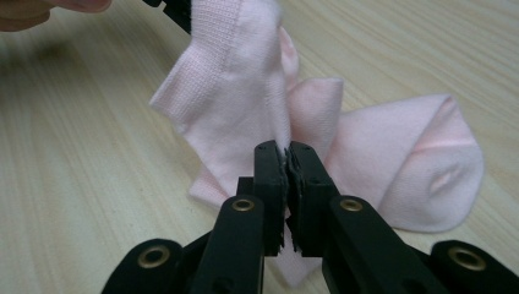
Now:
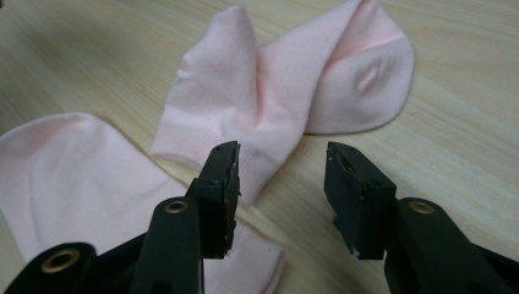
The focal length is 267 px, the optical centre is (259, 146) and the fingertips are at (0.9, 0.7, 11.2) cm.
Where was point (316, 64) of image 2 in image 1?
[396, 156]
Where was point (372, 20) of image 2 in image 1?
[448, 119]
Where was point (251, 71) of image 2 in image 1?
[328, 144]
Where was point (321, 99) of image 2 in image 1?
[391, 192]
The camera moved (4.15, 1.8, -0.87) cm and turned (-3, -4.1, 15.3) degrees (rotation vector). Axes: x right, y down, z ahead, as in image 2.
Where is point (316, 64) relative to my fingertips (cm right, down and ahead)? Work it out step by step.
In image 1: (396, 156)
Lens distortion: small
With the camera's turn undone = (396, 156) rotated by (3, 4.1, -15.3) degrees = (417, 102)
Disparity in x = 417 - 316 = 101 px
Pixels from centre = 417 - 259 = 158 px
Depth = (focal length · move right - pixels from centre · move ahead) / disparity = (267 · 4.15 - 158 · (-0.87)) / 101 = (1108.05 - (-137.46)) / 101 = 1245.51 / 101 = 12.3 cm
Right of the camera = (x - centre x) · depth / focal length = (316 - 259) · 12.3 / 267 = 2.6 cm
Down from the camera = (y - centre y) · depth / focal length = (64 - 146) · 12.3 / 267 = -3.8 cm
Offset = (right, down, depth) - fingertips = (2.6, -3.8, 12.3) - (0.9, 0.7, 11.2) = (1.7, -4.5, 1.1) cm
Between the fingers? no
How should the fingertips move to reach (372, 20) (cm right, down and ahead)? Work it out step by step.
In image 1: (448, 119)
Lens distortion: small
With the camera's turn undone = (448, 119) rotated by (3, 4.1, -15.3) degrees = (464, 48)
Disparity in x = 464 - 372 = 92 px
Pixels from centre = 464 - 259 = 205 px
Depth = (focal length · move right - pixels from centre · move ahead) / disparity = (267 · 4.15 - 205 · (-0.87)) / 92 = (1108.05 - (-178.35)) / 92 = 1286.4 / 92 = 14.0 cm
Right of the camera = (x - centre x) · depth / focal length = (372 - 259) · 14.0 / 267 = 5.9 cm
Down from the camera = (y - centre y) · depth / focal length = (20 - 146) · 14.0 / 267 = -6.6 cm
Offset = (right, down, depth) - fingertips = (5.9, -6.6, 14.0) - (0.9, 0.7, 11.2) = (5.0, -7.3, 2.8) cm
Between the fingers? no
